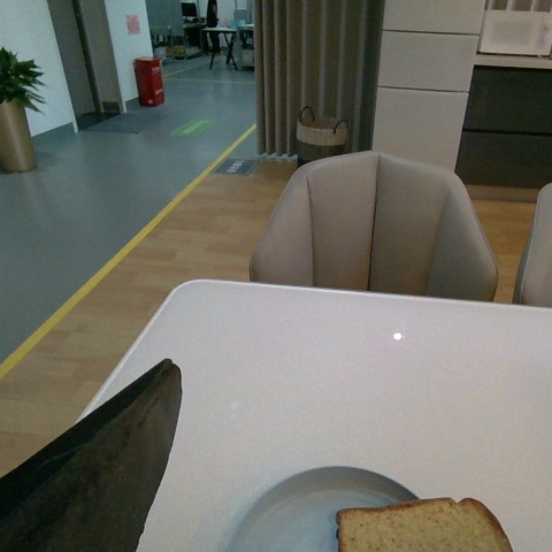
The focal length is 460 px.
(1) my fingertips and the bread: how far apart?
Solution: 36.2 centimeters
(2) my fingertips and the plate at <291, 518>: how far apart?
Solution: 40.3 centimeters
